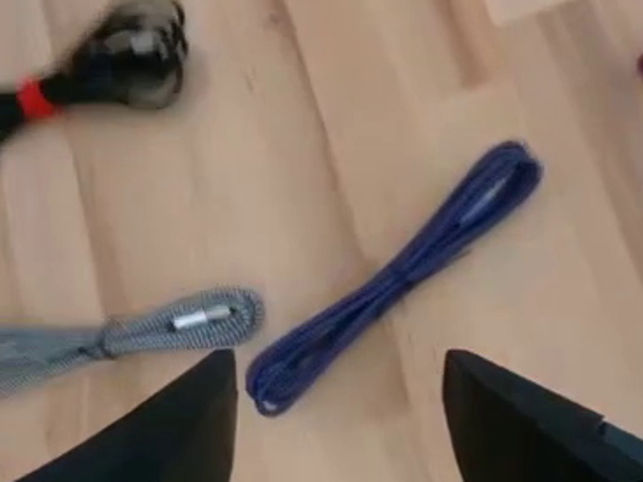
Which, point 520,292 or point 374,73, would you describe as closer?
point 520,292

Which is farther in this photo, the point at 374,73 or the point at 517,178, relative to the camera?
the point at 374,73

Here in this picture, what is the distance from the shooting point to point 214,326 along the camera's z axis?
0.892 ft

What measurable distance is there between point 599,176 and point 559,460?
0.226 metres

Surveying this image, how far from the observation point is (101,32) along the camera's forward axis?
0.996 ft

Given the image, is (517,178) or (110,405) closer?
(517,178)

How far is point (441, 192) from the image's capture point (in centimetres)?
27.7

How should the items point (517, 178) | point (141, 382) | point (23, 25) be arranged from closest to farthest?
point (517, 178) → point (141, 382) → point (23, 25)

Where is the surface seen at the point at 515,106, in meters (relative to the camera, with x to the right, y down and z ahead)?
(0.092, -0.064, 0.280)

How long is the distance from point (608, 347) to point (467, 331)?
0.194 ft

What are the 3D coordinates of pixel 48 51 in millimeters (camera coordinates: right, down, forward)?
(-161, -112, 335)

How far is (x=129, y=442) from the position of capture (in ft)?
0.214

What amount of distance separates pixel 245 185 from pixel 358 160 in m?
0.059

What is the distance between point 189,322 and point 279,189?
0.264 feet

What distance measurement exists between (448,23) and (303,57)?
2.92 inches

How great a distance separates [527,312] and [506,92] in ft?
0.346

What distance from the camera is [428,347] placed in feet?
0.864

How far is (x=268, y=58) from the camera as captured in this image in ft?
1.010

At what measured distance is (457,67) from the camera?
0.948ft

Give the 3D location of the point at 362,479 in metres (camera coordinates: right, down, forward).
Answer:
(0.018, 0.109, 0.256)

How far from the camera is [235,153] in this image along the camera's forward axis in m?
0.300

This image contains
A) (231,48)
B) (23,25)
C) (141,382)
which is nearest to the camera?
(141,382)

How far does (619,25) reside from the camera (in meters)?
0.280
